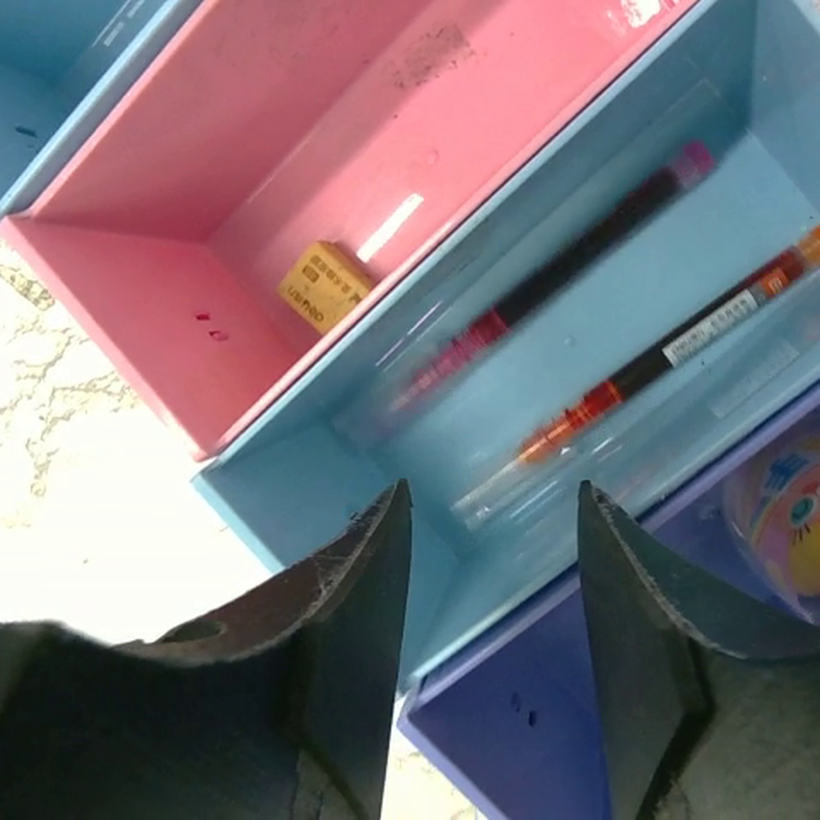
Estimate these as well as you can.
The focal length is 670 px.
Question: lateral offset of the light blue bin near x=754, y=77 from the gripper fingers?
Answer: 65 mm to the right

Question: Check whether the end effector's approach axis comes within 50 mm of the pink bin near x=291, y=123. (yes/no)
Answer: no

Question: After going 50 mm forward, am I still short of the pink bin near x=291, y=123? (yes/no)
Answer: yes

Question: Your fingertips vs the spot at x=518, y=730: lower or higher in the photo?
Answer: higher

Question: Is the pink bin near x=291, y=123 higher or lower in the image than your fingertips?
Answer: higher

